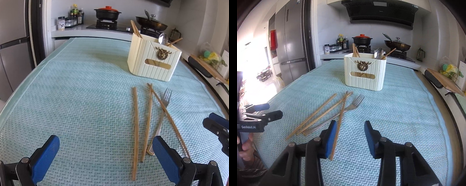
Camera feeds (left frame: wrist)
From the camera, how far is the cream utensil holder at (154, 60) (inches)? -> Somewhere near 12.7 inches.
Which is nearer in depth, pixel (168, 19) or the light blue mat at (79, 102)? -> The light blue mat at (79, 102) is closest.
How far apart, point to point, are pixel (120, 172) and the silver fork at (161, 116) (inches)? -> The distance is about 6.1 inches.
